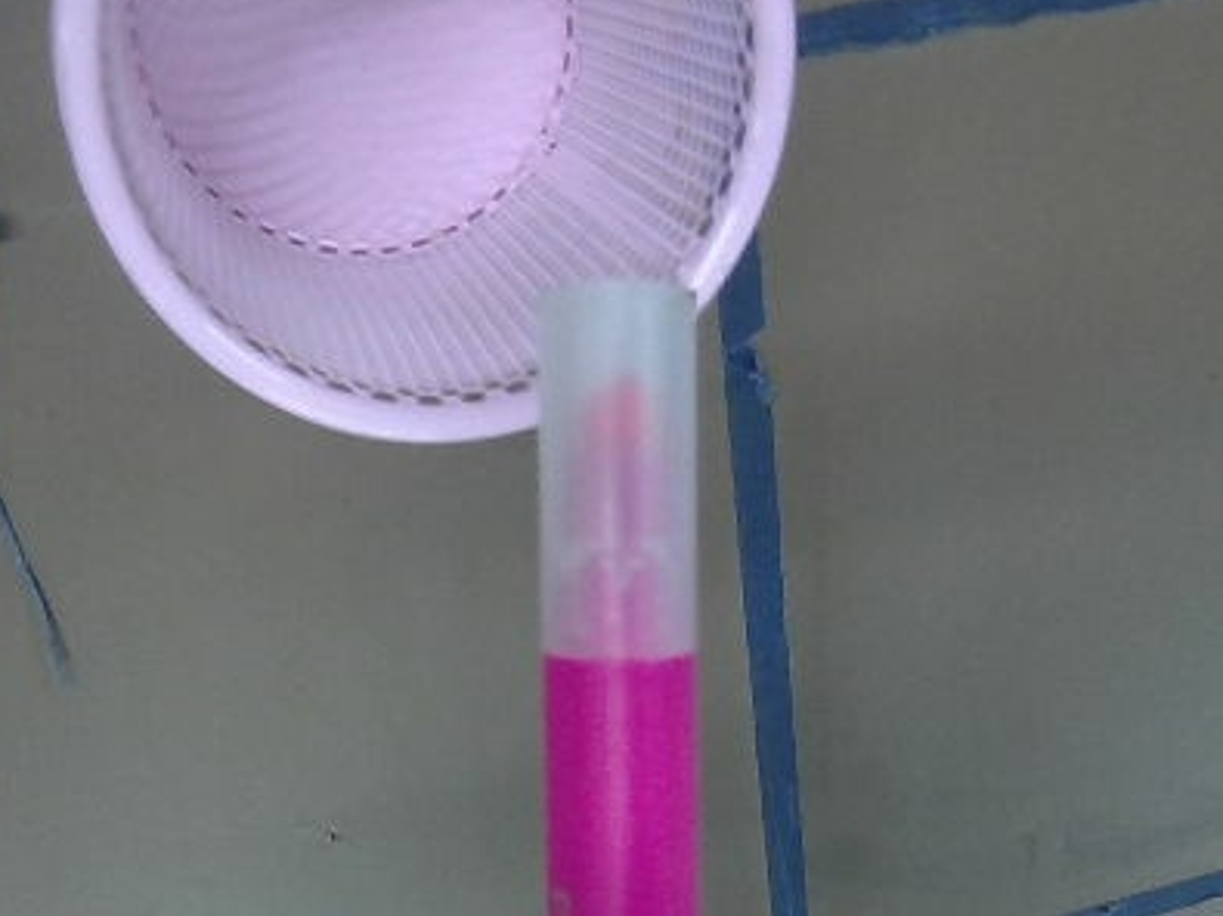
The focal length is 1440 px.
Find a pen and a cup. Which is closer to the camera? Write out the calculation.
Pen: at (620, 827), depth ≈ 14.3 cm
Cup: at (422, 146), depth ≈ 26.1 cm
Depths: 14.3 < 26.1
Closer: pen
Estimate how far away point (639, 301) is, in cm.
14.0
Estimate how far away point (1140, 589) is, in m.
0.355
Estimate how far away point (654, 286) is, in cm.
14.0
